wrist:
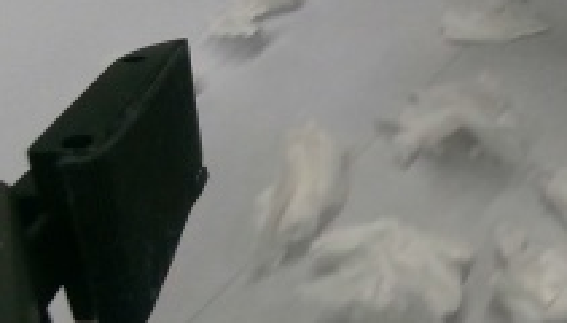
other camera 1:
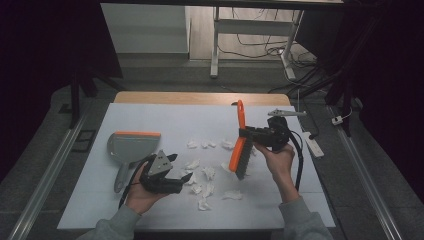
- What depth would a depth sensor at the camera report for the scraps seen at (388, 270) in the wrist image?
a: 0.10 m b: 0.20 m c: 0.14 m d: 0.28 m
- b
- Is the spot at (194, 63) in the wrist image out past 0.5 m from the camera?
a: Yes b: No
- b
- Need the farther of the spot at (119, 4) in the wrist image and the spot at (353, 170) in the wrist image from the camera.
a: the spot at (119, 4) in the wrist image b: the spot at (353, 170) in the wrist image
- a
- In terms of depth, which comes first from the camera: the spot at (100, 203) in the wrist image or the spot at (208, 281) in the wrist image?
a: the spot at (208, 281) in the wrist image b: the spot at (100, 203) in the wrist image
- b
